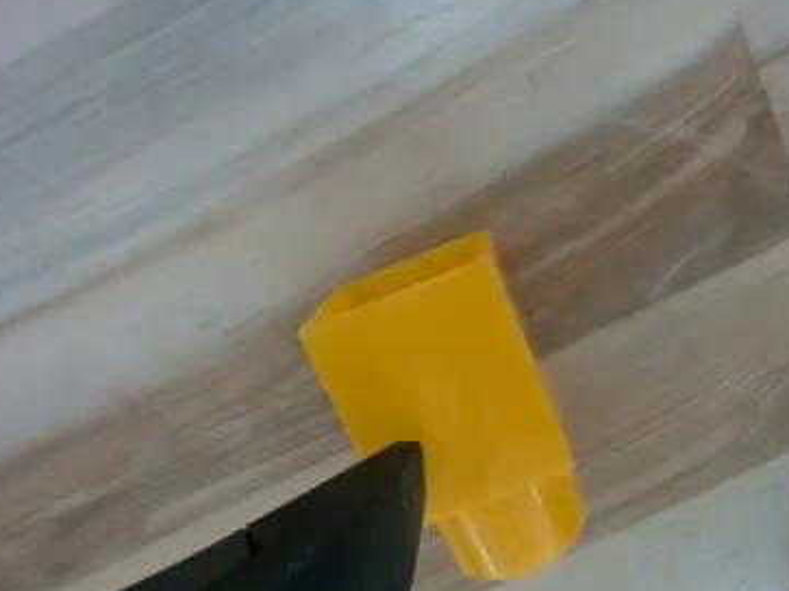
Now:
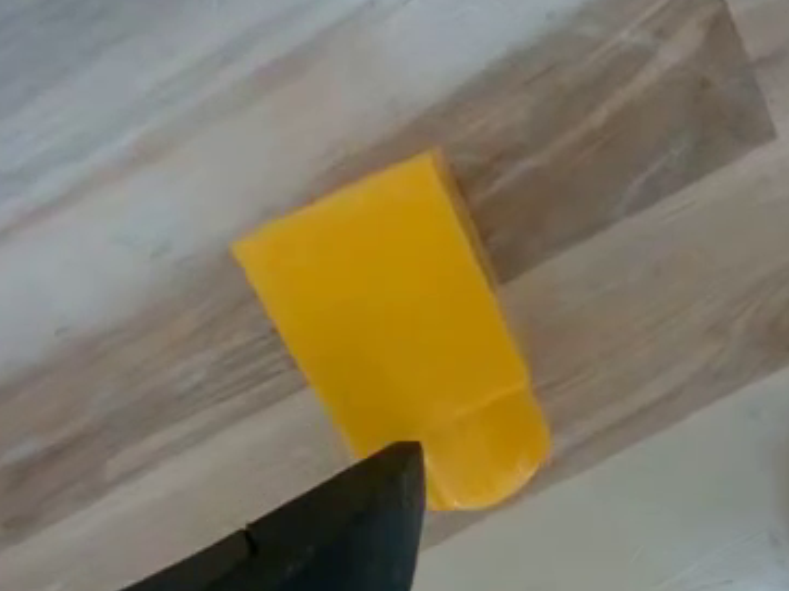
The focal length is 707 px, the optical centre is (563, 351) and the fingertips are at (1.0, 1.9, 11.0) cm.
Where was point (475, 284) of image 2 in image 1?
[522, 357]
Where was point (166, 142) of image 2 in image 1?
[226, 216]
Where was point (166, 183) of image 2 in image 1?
[224, 256]
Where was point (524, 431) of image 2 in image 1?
[562, 505]
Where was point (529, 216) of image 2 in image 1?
[570, 294]
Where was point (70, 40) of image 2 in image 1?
[143, 117]
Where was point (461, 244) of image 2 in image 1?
[510, 319]
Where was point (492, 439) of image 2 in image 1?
[536, 518]
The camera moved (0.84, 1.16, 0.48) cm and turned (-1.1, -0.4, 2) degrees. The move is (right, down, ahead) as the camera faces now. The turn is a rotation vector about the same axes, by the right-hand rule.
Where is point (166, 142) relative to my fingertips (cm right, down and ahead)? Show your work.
Match in image 1: (226, 216)
Lens distortion: small
With the camera's turn undone = (226, 216) rotated by (1.1, 0.4, -2) degrees = (226, 214)
Parallax in y = 214 - 142 = 72 px
Pixels from centre = 214 - 351 = -137 px
Depth = (focal length · move down - pixels from centre · move ahead) / parallax = (707 · 1.16 - (-137) · 0.48) / 72 = (820.12 - (-65.76)) / 72 = 885.88 / 72 = 12.3 cm
Right of the camera = (x - centre x) · depth / focal length = (166 - 563) · 12.3 / 707 = -6.9 cm
Down from the camera = (y - centre y) · depth / focal length = (142 - 351) · 12.3 / 707 = -3.6 cm
Offset = (right, down, depth) - fingertips = (-6.9, -3.6, 12.3) - (1.0, 1.9, 11.0) = (-7.9, -5.5, 1.3) cm
Between the fingers? no
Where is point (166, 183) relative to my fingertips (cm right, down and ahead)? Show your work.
Match in image 1: (224, 256)
Lens distortion: small
With the camera's turn undone = (224, 256) rotated by (1.1, 0.4, -2) degrees = (226, 254)
Parallax in y = 254 - 183 = 71 px
Pixels from centre = 254 - 351 = -97 px
Depth = (focal length · move down - pixels from centre · move ahead) / parallax = (707 · 1.16 - (-97) · 0.48) / 71 = (820.12 - (-46.56)) / 71 = 866.68 / 71 = 12.2 cm
Right of the camera = (x - centre x) · depth / focal length = (166 - 563) · 12.2 / 707 = -6.9 cm
Down from the camera = (y - centre y) · depth / focal length = (183 - 351) · 12.2 / 707 = -2.9 cm
Offset = (right, down, depth) - fingertips = (-6.9, -2.9, 12.2) - (1.0, 1.9, 11.0) = (-7.9, -4.8, 1.2) cm
Between the fingers? no
